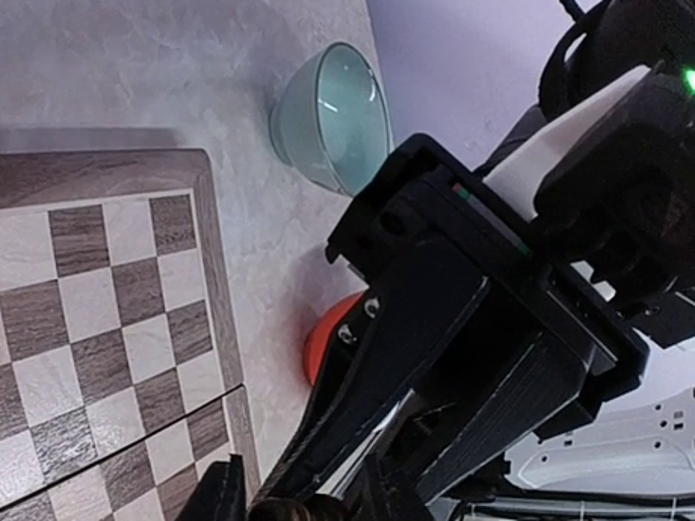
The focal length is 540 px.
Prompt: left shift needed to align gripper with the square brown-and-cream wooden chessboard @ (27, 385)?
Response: yes

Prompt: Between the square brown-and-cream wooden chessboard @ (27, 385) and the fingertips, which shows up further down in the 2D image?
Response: the fingertips

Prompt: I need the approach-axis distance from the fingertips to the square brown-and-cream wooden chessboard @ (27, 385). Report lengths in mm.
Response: roughly 84 millimetres

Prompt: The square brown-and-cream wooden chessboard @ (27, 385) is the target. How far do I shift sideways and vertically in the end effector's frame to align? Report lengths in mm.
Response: 113 millimetres to the left, then 63 millimetres down

